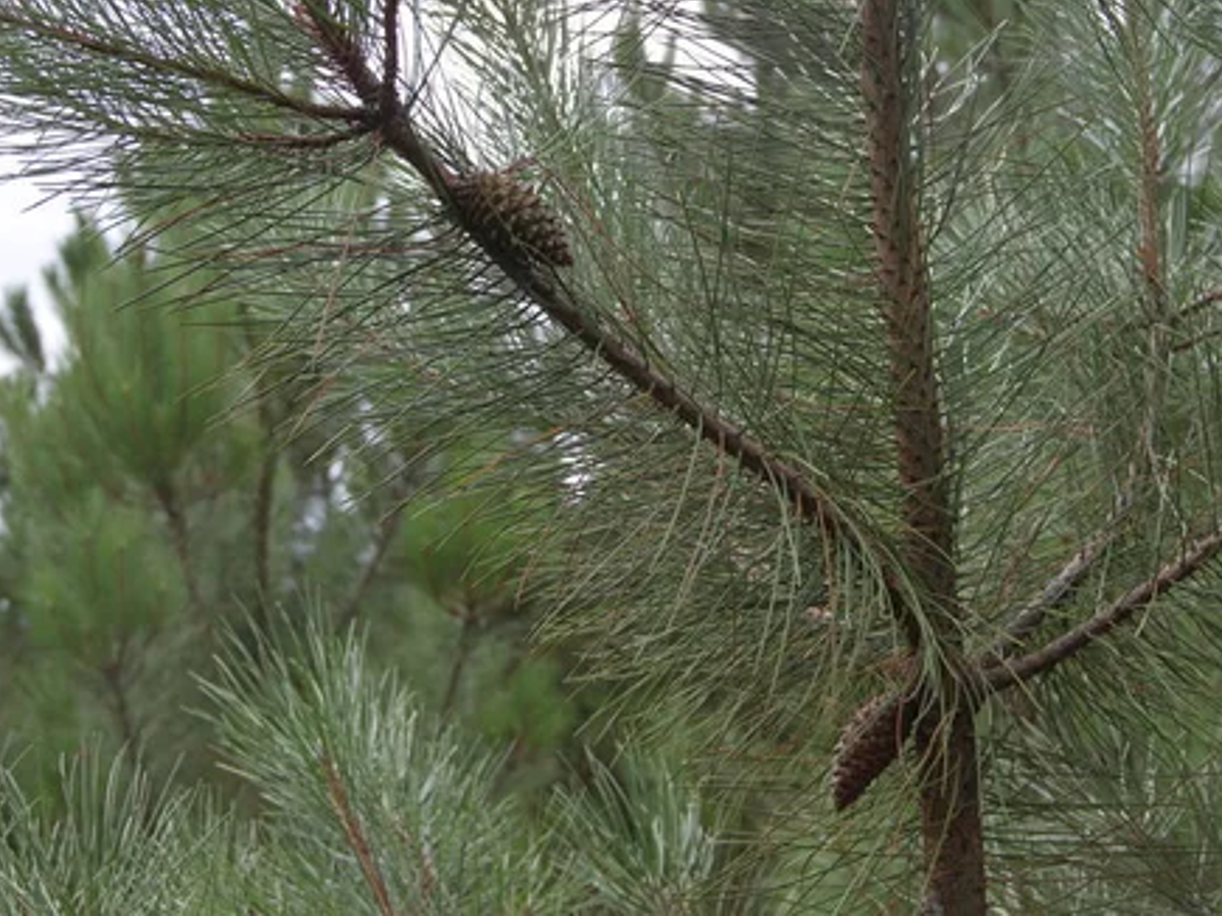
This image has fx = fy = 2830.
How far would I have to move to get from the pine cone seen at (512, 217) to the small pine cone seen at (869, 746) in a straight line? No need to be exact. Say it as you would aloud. Forty-five centimetres
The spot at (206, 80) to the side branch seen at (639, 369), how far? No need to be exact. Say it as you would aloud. Thirty-one centimetres
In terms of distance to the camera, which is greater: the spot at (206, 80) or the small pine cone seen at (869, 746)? The small pine cone seen at (869, 746)
